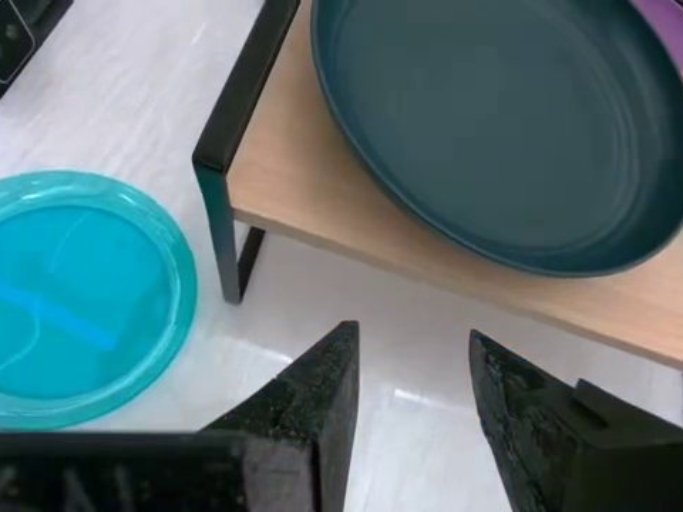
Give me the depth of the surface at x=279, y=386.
73 mm.
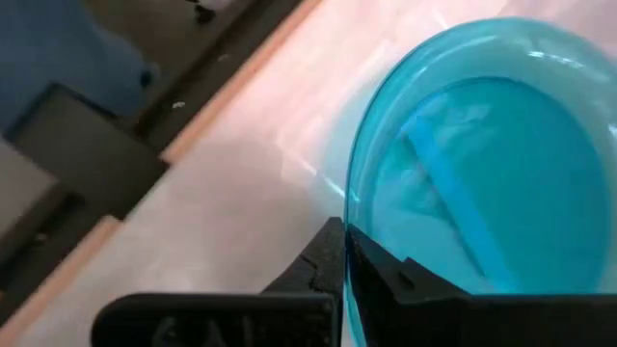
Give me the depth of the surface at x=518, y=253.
132 mm.
